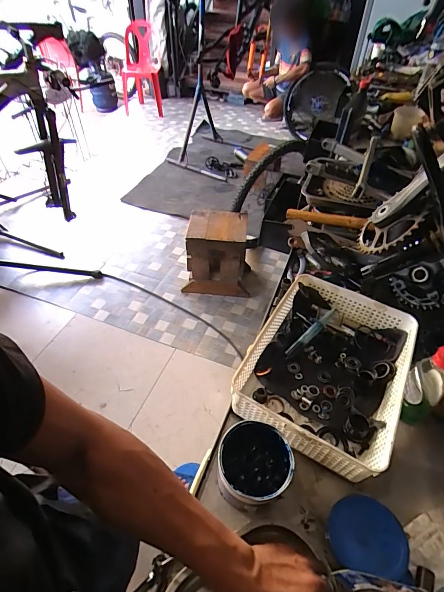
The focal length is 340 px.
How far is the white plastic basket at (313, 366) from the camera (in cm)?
61.8
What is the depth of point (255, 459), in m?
0.453
